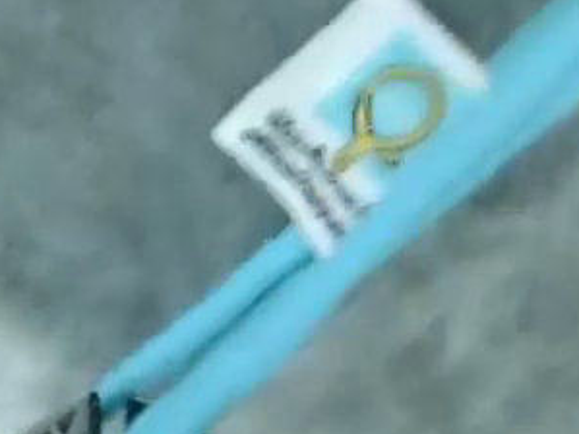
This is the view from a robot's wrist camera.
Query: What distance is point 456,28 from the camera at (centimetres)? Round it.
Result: Roughly 12 centimetres.
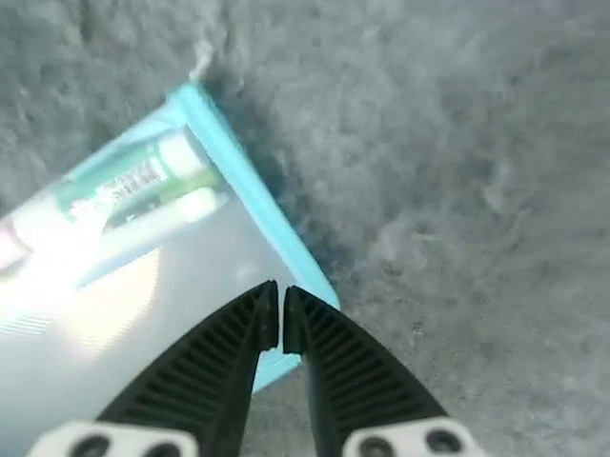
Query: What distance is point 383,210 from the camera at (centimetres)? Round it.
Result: Roughly 20 centimetres.
